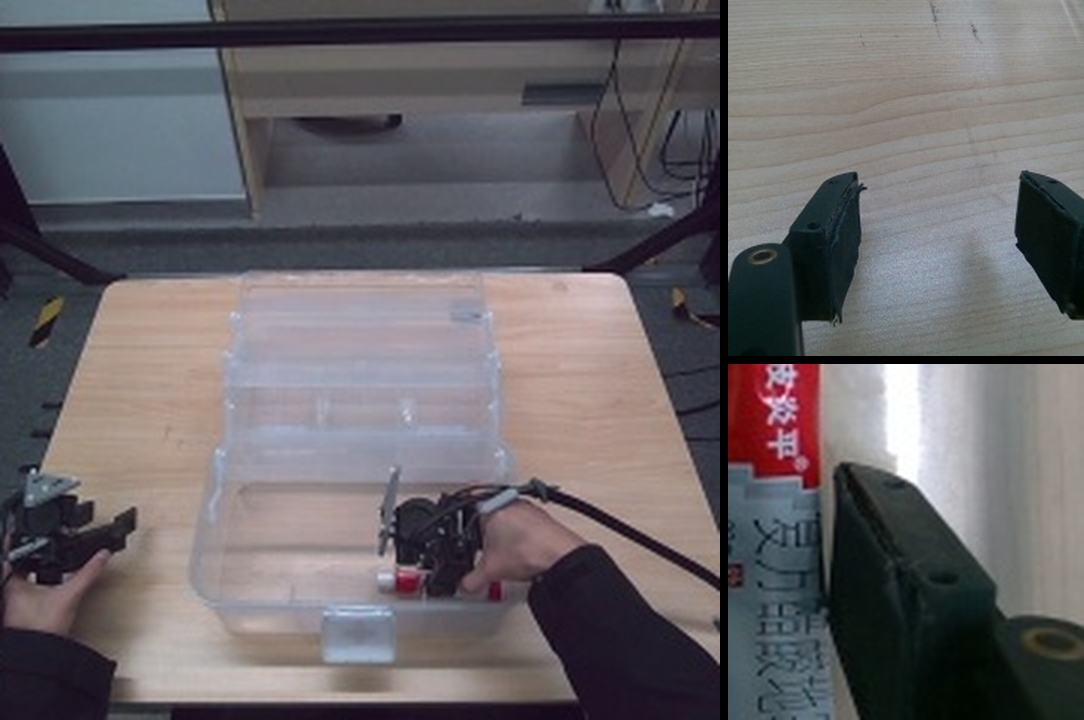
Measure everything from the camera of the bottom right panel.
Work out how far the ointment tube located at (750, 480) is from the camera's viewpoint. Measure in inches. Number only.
3.6
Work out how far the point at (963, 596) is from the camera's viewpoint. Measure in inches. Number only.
3.1
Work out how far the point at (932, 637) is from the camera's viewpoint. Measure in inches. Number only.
3.1
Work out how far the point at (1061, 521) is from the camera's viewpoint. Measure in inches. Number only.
5.4
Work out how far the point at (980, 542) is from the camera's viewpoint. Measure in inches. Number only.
5.3
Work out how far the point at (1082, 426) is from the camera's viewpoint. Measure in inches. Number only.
5.3
